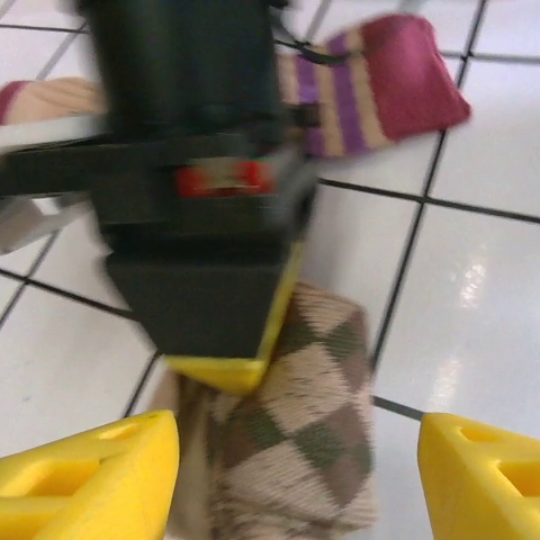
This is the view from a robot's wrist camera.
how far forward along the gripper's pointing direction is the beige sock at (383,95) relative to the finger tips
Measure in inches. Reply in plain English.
The axial distance from the jaws to the beige sock at (383,95) is 7.2 in.
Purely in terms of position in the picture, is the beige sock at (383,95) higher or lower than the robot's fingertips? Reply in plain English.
The beige sock at (383,95) is higher in the picture.
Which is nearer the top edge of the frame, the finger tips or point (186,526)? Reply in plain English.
The finger tips are closer to the top edge than point (186,526).
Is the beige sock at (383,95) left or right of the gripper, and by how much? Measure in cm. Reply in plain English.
The lateral shift required before the jaws line up with the beige sock at (383,95) is 4.6 cm to the right.
